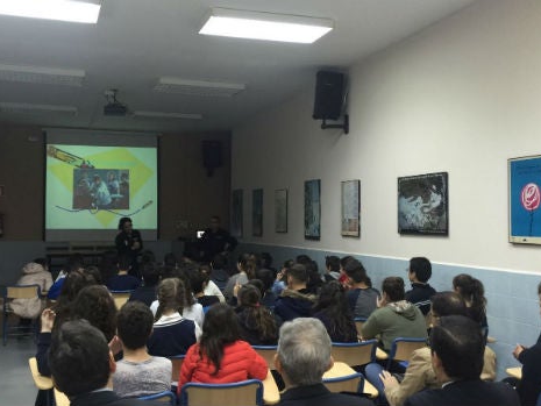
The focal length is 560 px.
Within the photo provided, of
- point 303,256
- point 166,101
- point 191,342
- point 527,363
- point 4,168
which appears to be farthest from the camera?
point 4,168

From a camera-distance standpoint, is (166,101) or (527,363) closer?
(527,363)

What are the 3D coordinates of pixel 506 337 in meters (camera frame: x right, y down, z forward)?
(1.99, 1.14, 4.80)

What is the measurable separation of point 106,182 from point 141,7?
673cm

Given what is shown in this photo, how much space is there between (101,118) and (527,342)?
27.8 feet

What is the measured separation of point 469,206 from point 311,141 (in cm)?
352

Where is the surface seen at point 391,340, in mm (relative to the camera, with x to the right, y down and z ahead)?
(848, 964, 3947)

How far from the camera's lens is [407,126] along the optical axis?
619cm

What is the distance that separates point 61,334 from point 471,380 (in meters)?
1.42

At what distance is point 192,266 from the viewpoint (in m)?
5.41

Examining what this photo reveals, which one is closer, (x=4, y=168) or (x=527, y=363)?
(x=527, y=363)

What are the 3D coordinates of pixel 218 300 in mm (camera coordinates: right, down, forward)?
(-471, 877, 4972)

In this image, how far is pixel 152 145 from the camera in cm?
1190

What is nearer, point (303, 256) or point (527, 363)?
point (527, 363)

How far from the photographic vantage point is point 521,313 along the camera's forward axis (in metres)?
4.62

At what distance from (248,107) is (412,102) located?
4.31 metres

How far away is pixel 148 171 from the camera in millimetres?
11842

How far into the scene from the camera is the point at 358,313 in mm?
4775

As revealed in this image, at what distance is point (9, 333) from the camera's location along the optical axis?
24.6ft

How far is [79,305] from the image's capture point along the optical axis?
10.4 ft

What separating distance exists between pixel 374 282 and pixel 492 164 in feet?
7.28

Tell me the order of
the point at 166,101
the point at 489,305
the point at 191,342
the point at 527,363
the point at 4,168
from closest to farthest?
the point at 527,363, the point at 191,342, the point at 489,305, the point at 166,101, the point at 4,168

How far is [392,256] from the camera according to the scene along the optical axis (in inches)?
251
